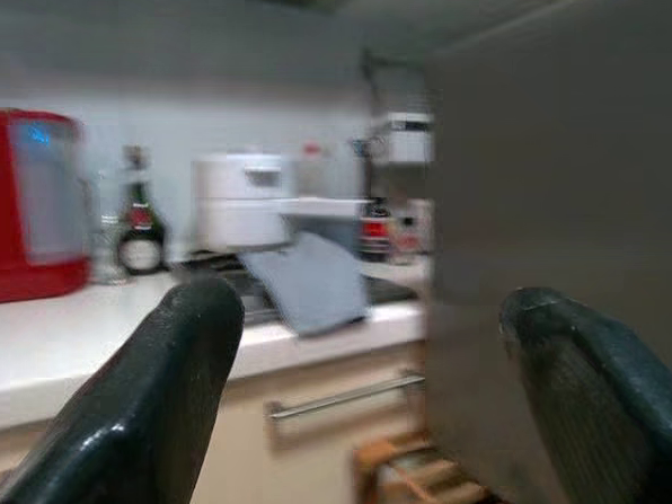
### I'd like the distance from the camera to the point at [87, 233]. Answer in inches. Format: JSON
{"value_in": 30.8}

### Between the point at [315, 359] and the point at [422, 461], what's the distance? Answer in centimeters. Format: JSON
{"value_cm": 18.4}

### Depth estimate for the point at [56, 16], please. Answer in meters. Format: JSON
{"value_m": 0.860}

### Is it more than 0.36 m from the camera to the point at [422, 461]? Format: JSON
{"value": true}

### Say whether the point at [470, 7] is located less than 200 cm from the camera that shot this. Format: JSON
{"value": true}

